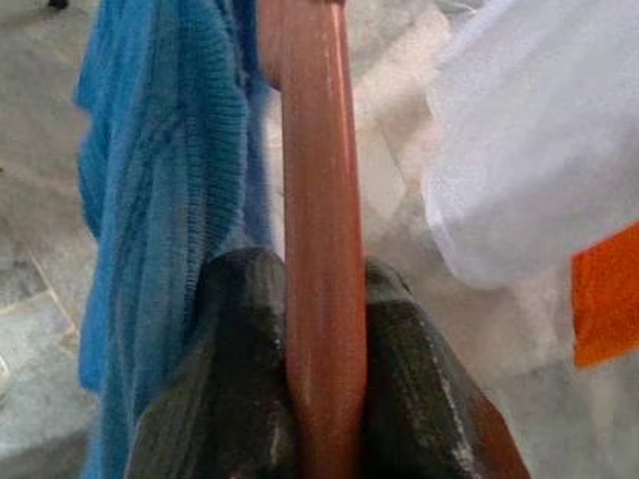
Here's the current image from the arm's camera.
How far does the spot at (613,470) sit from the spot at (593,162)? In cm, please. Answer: ~45.6cm
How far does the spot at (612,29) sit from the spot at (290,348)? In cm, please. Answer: ~72.2cm
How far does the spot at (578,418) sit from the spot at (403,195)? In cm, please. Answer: ~40.0cm
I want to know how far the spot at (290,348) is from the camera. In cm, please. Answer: Close to 6.3cm.
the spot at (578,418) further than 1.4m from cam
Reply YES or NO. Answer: NO
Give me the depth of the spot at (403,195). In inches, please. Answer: It's roughly 37.4in from the lens.
